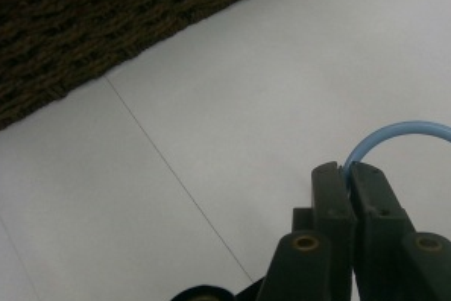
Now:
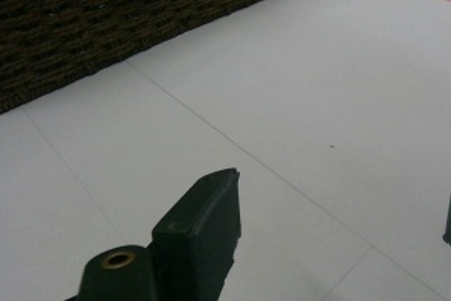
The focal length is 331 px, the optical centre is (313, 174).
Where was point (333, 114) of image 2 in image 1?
hidden
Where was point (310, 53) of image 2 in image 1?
[360, 100]
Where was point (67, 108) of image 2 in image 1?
[28, 163]
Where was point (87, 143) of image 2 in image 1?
[55, 237]
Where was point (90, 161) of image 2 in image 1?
[59, 273]
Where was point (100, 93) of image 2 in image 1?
[72, 139]
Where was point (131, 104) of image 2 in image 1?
[112, 167]
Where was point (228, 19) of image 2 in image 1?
[249, 6]
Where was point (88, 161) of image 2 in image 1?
[57, 272]
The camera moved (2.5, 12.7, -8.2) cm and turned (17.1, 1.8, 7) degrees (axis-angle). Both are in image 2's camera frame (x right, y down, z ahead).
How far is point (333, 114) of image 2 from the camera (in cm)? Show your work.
In image 1: hidden, so can't triangulate
Depth by eye ≈ 25.1 cm
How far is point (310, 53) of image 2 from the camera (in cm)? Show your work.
In image 1: (360, 100)
Lens distortion: small
Without the rotation = (360, 100) rotated by (-17.1, -1.8, -7) degrees = (345, 195)
Disparity in y = 195 - 53 = 142 px
Pixels from centre = 195 - 174 = 21 px
Depth = (focal length × move down - pixels from centre × move ahead) / disparity = (331 × 12.7 - 21 × (-8.2)) / 142 = (4203.7 - (-172.2)) / 142 = 4375.9 / 142 = 30.8 cm
